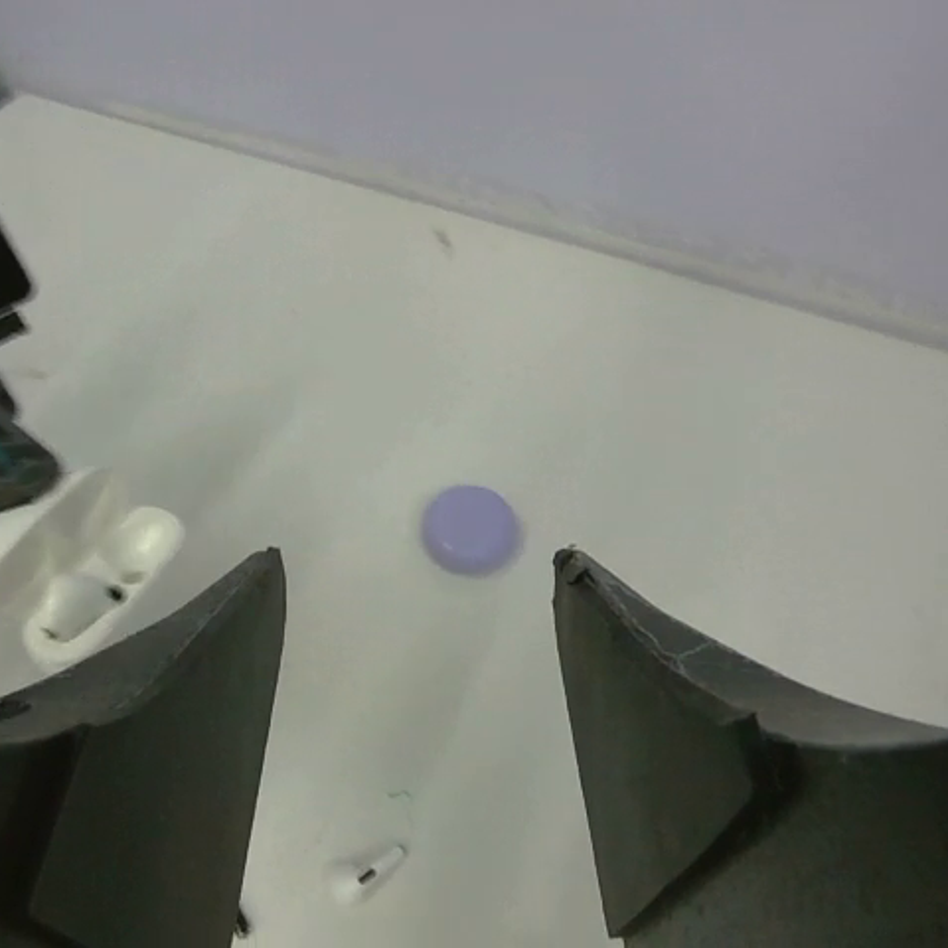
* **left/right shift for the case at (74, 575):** 8 centimetres left
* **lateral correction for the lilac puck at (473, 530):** right
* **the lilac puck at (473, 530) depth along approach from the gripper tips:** 15 centimetres
